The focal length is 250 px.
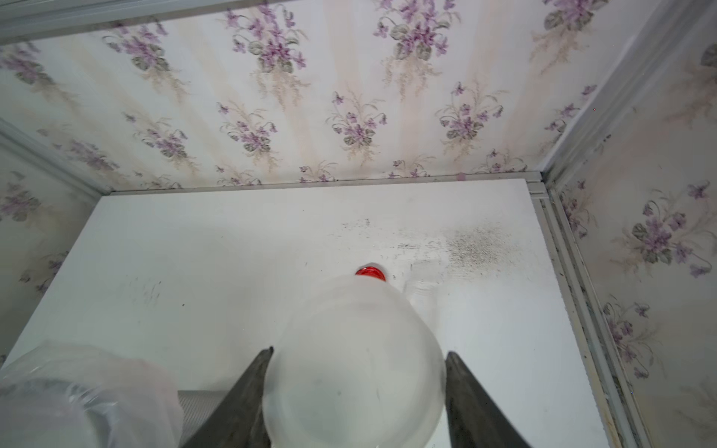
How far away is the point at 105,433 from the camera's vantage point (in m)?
0.197

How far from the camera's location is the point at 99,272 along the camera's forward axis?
1.930 feet

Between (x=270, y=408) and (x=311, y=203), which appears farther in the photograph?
(x=311, y=203)

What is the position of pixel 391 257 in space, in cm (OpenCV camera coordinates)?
(6.4, 6.7, 52.1)

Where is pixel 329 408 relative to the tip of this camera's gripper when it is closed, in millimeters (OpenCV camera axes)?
(-11, 4, -16)

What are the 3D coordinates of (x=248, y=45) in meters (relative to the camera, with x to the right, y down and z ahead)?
(-0.189, -0.279, 0.423)

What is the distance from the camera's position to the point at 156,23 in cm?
39.7

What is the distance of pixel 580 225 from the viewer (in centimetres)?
53.0

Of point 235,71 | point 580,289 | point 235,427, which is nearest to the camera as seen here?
point 235,427

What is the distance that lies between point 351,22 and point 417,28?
0.105 m

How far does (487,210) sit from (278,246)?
465 millimetres

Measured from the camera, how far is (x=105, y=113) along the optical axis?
523 mm

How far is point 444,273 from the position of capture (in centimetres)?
49.3

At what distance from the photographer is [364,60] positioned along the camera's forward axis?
0.434m

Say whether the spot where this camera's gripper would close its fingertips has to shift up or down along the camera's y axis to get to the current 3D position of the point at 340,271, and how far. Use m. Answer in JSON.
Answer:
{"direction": "down", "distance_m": 0.044}

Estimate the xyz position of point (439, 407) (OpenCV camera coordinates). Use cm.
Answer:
(2.6, 5.8, 8.5)

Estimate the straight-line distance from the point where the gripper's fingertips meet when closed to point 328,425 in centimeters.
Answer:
2.2

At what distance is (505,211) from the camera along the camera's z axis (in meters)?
0.539

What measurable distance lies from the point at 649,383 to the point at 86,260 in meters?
1.148

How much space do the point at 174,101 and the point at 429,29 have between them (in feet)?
1.633

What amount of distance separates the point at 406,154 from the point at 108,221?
2.578ft

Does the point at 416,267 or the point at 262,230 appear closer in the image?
the point at 416,267

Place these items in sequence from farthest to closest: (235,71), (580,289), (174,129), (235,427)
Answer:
(174,129) → (580,289) → (235,71) → (235,427)

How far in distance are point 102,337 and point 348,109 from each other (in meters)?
0.667

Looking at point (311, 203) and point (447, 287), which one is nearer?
point (447, 287)

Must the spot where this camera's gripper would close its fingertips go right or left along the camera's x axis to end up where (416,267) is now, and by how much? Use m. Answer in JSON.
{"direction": "right", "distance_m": 0.110}

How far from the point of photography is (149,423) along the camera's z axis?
0.219 m
